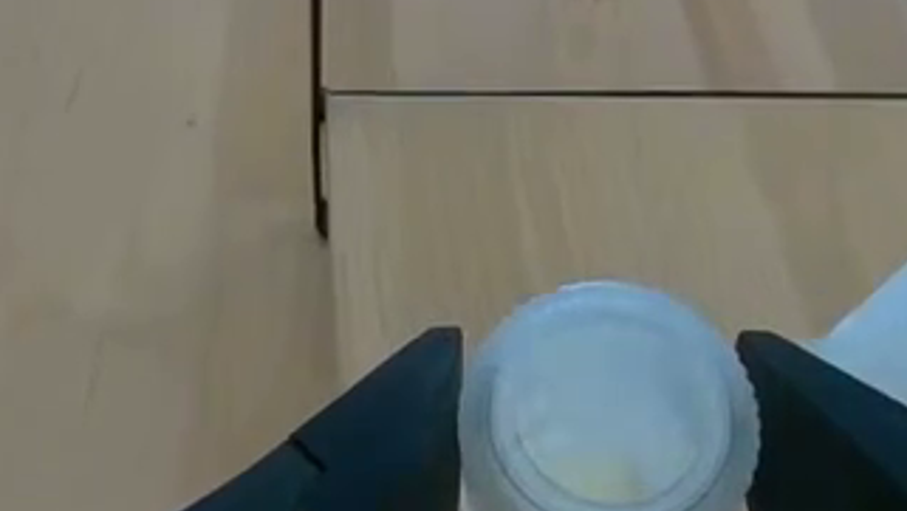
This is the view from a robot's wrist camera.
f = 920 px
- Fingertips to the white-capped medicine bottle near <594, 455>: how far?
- about 1.5 centimeters
